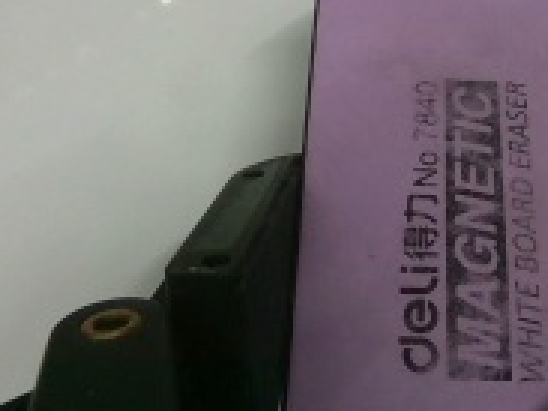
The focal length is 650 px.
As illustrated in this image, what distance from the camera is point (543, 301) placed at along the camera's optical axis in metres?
0.079

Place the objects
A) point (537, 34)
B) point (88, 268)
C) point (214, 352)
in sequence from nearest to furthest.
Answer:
1. point (214, 352)
2. point (537, 34)
3. point (88, 268)

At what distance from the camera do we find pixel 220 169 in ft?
0.446

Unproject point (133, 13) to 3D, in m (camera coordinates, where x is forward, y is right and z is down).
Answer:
(0.154, -0.031, -0.043)

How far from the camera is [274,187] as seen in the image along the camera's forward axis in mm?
86

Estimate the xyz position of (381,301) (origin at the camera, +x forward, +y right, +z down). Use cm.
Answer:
(8.2, 1.4, 1.2)

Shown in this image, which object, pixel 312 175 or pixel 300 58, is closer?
pixel 312 175

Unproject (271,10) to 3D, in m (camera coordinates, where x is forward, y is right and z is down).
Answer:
(0.150, 0.000, -0.044)

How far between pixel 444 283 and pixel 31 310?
0.083m

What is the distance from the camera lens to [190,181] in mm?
136

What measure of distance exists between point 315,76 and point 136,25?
0.071 meters

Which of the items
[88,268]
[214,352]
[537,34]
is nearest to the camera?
[214,352]

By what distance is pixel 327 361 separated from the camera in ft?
0.263

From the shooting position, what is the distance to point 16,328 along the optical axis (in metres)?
0.130

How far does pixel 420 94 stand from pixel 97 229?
72mm

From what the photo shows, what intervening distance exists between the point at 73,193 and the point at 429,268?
8.2cm

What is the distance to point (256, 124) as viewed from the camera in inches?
5.46

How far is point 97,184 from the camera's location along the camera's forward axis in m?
0.139

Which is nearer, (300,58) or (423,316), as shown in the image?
(423,316)

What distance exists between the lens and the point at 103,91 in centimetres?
14.7

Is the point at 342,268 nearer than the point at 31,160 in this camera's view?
Yes

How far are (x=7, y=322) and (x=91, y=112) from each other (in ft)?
0.146
